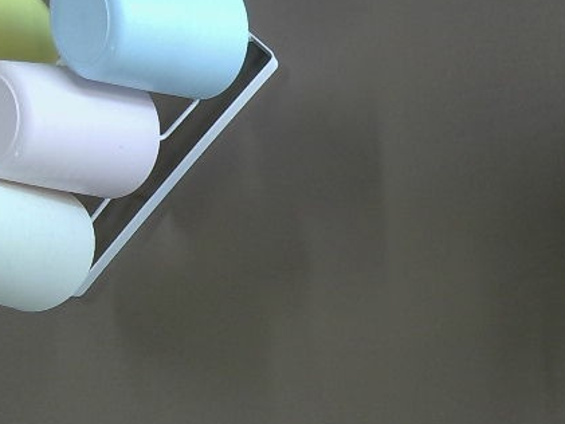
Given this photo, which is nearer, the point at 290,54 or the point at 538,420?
the point at 538,420

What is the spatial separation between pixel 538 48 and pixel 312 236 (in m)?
0.20

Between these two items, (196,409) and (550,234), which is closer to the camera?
(550,234)

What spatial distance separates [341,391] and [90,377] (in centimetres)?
18.3

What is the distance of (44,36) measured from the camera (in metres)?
0.39

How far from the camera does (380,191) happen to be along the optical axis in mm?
431

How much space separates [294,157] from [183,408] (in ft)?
0.64

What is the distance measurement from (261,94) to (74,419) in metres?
0.27

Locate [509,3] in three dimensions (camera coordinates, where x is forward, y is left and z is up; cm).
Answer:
(43.4, -15.7, 14.5)

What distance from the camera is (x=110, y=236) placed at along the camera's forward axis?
0.47m

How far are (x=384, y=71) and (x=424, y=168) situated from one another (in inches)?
2.98

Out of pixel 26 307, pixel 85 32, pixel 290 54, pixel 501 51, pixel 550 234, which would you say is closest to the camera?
pixel 85 32

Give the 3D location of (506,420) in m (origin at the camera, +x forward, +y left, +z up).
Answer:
(0.387, -0.144, -0.135)

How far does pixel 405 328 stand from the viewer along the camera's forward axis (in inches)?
16.19

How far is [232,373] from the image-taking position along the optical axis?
1.417 feet

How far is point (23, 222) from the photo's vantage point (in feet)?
1.08

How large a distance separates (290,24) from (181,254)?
0.607 ft

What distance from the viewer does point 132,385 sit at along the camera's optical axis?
1.465 feet

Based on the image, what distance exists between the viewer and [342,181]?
0.44 m

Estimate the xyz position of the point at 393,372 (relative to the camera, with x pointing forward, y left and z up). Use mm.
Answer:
(408, -74, -107)

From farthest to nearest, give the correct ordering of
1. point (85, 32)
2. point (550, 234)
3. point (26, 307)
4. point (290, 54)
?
point (290, 54) → point (550, 234) → point (26, 307) → point (85, 32)

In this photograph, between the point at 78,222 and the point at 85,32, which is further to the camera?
the point at 78,222

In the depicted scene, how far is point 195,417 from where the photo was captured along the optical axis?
432mm
